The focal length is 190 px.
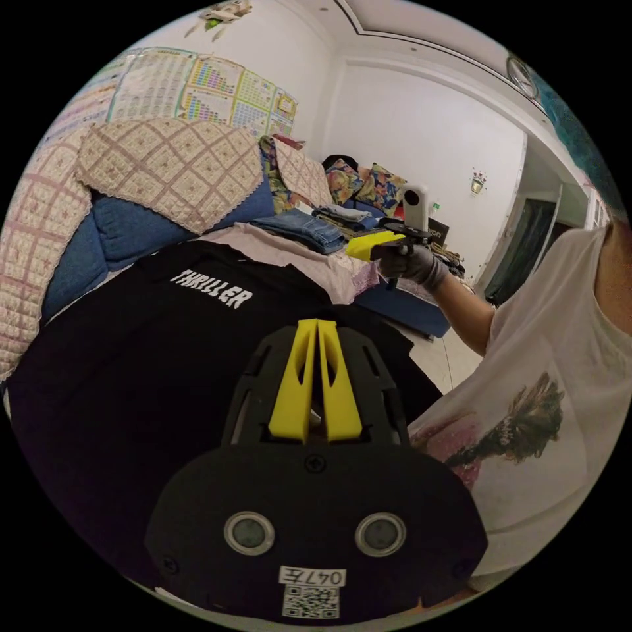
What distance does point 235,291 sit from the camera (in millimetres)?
545

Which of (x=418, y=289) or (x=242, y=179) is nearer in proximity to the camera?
(x=242, y=179)

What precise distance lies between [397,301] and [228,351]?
4.987 feet

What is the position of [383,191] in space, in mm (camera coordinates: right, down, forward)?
(970, -1918, 2233)

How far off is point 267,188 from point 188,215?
82.1 centimetres

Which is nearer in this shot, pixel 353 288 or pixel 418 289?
pixel 353 288

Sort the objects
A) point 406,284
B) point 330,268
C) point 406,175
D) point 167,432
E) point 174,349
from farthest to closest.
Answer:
point 406,175, point 406,284, point 330,268, point 174,349, point 167,432

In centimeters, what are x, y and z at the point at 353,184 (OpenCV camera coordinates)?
(53.8, -204.0, 227.6)

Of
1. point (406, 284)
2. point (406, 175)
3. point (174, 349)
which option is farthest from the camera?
point (406, 175)

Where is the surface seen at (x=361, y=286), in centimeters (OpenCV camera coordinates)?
(32.6, -26.2, 134.9)

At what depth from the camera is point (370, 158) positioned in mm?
2247

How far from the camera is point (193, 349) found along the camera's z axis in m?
0.36

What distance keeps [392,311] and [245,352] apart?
1.55m

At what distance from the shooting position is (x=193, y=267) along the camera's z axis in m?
0.62

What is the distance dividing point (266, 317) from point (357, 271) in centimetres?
82.7

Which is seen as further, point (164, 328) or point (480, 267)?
point (480, 267)

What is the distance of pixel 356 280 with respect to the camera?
115.8cm

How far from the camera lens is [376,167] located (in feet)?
6.87

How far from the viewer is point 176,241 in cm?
76.5

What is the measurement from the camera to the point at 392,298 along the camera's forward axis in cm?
156.6

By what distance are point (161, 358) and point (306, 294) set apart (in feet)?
1.56

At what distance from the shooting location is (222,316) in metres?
0.45

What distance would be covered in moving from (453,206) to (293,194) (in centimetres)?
260.7
